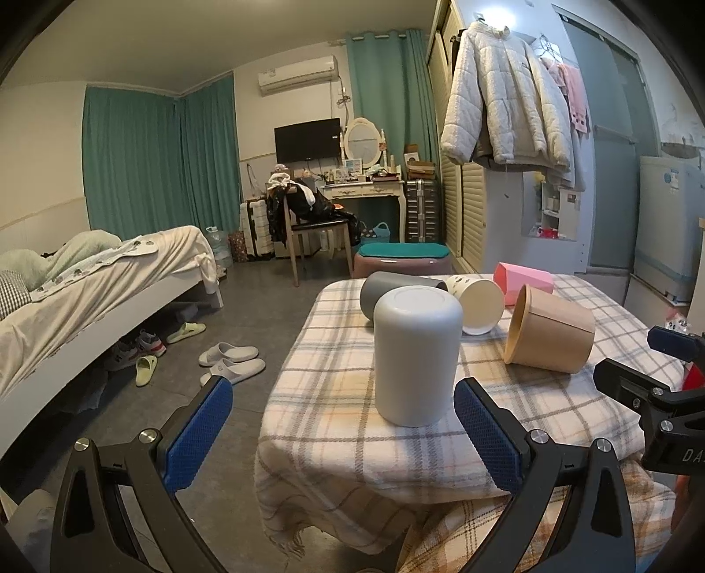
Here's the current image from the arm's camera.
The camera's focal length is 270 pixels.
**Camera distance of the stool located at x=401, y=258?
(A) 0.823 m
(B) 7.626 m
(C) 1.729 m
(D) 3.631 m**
A

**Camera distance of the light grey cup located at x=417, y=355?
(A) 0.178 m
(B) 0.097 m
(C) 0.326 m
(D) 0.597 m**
A

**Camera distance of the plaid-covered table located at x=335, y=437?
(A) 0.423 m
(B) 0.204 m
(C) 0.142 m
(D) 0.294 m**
B

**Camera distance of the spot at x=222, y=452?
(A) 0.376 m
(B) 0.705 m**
B

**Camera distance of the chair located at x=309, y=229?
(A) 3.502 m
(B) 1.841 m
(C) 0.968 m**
B

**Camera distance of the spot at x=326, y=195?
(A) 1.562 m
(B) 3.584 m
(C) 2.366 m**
C

